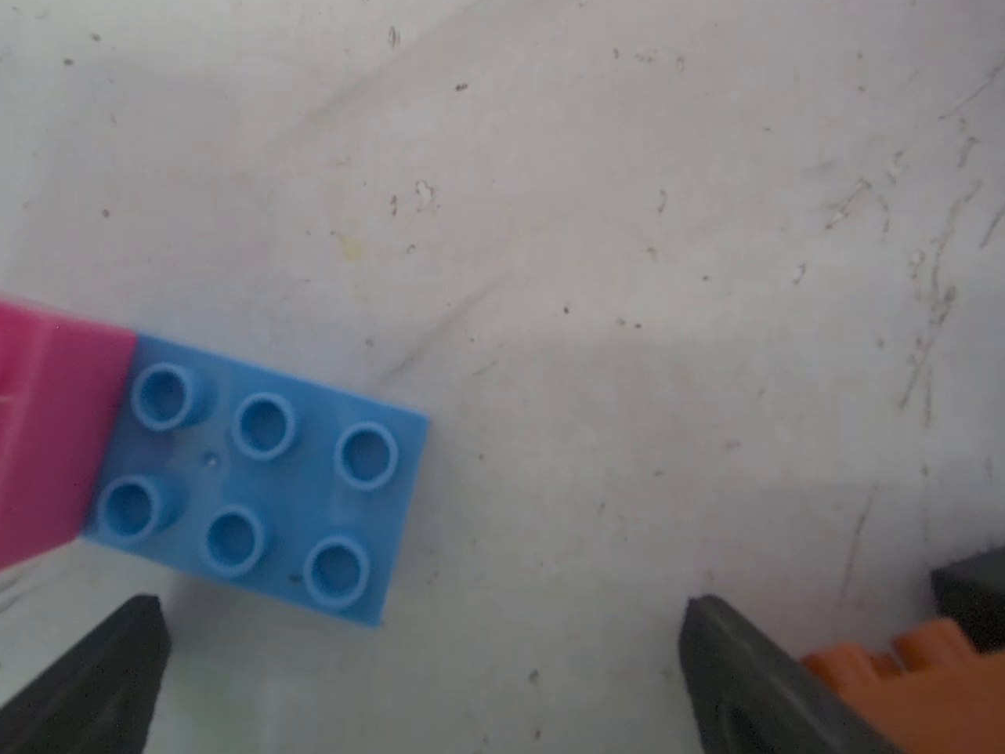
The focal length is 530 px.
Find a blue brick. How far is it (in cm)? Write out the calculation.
Pixel: (267, 506)
Edges: (111, 437), (404, 522)
Span in pixels = sqrt((404 - 111)**2 + (522 - 437)**2) = 305 px
Real span ~ 4.7 cm
Distance = focal length * real span / span in pixels = 530 * 4.7 / 305 = 8.2 cm
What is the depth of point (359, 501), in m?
0.082
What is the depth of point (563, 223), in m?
0.106
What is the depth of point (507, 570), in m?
0.099
